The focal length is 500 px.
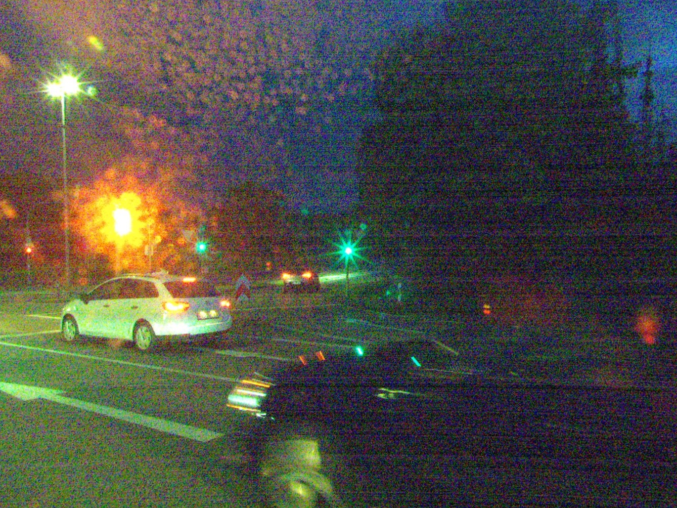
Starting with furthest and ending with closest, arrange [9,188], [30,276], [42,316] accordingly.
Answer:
1. [9,188]
2. [30,276]
3. [42,316]

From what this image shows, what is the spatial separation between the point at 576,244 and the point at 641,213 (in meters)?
2.22

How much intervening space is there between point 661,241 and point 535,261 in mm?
4314

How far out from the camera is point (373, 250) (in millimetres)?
38410

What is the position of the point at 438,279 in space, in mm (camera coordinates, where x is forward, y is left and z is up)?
(23314, -4791, -1145)

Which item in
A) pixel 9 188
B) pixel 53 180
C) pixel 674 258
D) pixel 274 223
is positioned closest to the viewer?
pixel 674 258

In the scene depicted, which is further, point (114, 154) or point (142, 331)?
point (114, 154)

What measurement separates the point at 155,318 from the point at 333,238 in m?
69.8

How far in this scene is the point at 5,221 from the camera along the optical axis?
51.4m

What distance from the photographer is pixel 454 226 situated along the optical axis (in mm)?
23382

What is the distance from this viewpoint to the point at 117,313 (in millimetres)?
9817

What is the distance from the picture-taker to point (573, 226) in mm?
16671

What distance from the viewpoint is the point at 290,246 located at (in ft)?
233

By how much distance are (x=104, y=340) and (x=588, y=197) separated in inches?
649

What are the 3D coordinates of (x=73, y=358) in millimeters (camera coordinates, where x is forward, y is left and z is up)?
(8683, 4509, -1728)

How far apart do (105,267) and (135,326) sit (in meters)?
43.8

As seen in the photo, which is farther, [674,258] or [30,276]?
[30,276]

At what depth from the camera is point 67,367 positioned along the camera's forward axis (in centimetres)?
799

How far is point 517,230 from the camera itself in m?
18.4

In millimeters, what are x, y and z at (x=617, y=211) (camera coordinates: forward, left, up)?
(16033, -9273, 1371)

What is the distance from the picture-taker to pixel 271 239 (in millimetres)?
68429

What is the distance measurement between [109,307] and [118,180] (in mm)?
9249
